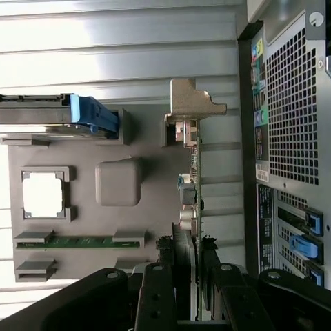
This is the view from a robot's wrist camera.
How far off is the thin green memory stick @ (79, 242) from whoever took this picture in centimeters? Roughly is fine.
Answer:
31 centimeters
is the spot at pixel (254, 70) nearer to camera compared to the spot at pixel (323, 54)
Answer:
no
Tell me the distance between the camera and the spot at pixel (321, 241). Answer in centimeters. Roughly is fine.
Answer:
18 centimeters
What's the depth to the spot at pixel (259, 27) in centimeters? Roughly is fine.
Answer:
27 centimeters
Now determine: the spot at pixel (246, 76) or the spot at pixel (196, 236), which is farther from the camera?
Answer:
the spot at pixel (246, 76)
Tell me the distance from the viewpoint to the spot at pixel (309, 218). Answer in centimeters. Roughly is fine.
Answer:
19 centimeters
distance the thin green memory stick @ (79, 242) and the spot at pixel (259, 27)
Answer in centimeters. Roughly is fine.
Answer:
30 centimeters
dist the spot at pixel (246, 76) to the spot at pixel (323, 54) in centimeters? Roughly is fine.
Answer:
14 centimeters
